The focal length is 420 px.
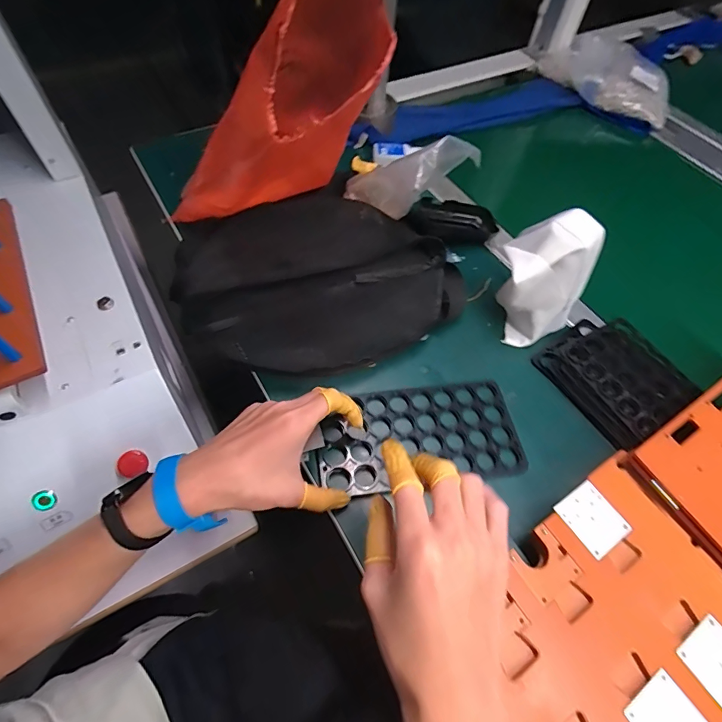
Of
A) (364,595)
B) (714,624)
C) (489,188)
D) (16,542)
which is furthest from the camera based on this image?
(489,188)

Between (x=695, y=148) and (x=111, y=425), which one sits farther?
(x=695, y=148)

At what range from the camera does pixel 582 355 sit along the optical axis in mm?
445

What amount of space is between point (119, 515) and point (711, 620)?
454 millimetres

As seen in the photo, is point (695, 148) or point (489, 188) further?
point (489, 188)

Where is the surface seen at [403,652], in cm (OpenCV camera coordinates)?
(2.3, 15.8, 22.8)

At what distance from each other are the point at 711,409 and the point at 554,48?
79.3 centimetres

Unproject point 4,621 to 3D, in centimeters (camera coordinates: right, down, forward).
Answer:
(-27.3, 20.0, 32.4)

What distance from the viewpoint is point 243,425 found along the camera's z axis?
349 mm

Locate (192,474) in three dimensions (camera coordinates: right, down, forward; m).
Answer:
(-0.127, 0.086, 0.319)

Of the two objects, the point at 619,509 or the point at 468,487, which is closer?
the point at 468,487

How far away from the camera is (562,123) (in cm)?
80.9

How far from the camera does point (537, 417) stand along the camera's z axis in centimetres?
43.7

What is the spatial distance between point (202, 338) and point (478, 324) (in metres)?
0.308

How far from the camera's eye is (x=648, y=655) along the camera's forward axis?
30.2 centimetres

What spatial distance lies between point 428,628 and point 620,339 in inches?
15.18

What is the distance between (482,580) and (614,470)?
8.18 inches

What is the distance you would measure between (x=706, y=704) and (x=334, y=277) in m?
0.460

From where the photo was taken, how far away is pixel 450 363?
0.465 metres

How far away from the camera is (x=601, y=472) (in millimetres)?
371

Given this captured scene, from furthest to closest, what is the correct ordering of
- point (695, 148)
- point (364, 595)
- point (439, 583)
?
point (695, 148)
point (364, 595)
point (439, 583)

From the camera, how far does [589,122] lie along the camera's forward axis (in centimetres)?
78.4

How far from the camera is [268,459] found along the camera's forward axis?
32.3cm
